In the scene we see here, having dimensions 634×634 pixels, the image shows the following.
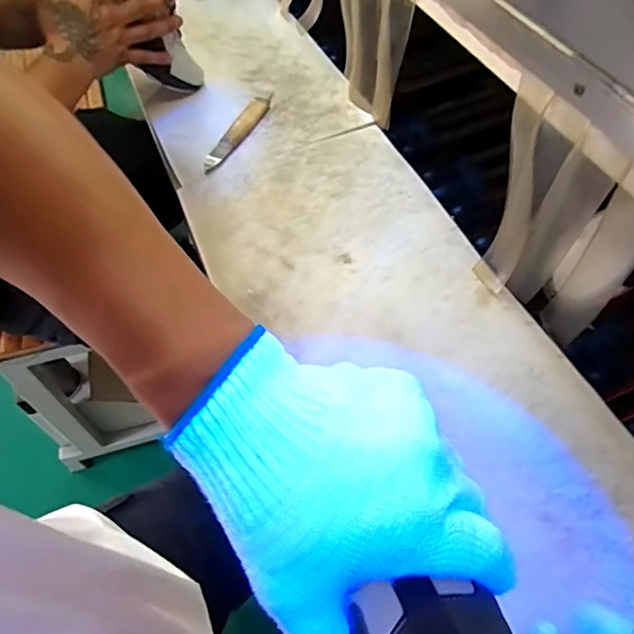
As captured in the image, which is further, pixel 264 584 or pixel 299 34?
pixel 299 34

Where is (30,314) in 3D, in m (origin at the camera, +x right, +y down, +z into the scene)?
(-0.437, -0.003, 0.820)

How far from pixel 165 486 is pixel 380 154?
511 millimetres

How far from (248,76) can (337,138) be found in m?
0.21

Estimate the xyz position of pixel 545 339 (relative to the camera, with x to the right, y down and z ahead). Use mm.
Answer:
(234, 23, 549)

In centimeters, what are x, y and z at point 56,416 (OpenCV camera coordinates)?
(-54.3, 20.7, 112.0)

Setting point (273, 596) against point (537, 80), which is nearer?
point (273, 596)

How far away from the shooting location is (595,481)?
1.520 feet

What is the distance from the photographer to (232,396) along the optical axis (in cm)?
22.9

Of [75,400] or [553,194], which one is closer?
[553,194]

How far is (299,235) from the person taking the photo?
2.166 feet

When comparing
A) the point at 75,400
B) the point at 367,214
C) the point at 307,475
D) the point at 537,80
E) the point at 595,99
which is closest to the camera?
the point at 307,475

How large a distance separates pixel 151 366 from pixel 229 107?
66.6 centimetres

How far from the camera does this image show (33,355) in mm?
926

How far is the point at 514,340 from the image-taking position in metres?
0.55

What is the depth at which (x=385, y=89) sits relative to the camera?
2.362 feet

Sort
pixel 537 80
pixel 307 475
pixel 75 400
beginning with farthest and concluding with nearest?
pixel 75 400, pixel 537 80, pixel 307 475

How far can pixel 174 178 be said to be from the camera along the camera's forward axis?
723 mm

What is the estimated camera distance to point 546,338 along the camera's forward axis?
549mm

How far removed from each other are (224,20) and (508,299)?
2.636ft

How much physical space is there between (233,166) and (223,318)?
1.753 feet

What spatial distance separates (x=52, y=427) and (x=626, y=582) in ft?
3.52

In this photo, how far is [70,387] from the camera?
1.12m
